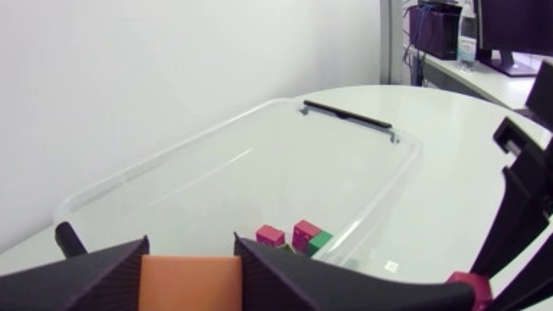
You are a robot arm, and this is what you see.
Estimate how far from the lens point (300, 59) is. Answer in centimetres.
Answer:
94.1 cm
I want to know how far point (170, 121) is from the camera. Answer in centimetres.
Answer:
62.3 cm
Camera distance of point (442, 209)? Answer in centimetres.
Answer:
46.5 cm
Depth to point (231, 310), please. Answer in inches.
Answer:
3.5 in
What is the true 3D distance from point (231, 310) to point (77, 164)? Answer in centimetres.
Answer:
50.5 cm
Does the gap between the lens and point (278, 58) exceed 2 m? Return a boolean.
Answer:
false
